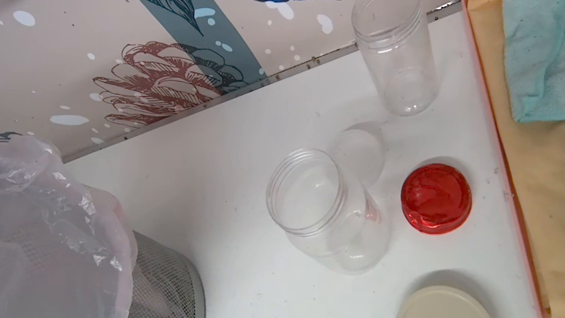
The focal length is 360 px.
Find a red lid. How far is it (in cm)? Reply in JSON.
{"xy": [436, 197], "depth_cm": 33.4}
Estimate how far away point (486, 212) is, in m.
0.323
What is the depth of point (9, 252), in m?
0.215
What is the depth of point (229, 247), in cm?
43.0
